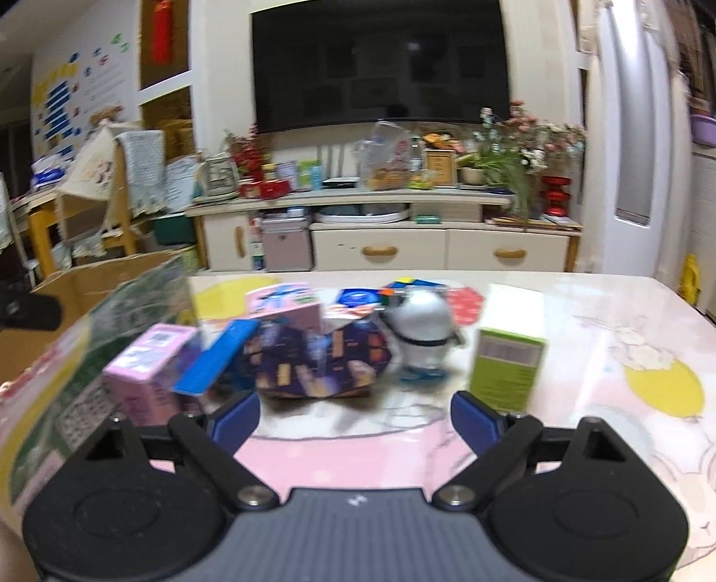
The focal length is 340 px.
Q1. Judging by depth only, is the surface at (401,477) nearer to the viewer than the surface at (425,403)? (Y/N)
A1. Y

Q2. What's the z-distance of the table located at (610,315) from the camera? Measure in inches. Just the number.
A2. 13

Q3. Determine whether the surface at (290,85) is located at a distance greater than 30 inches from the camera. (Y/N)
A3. Y

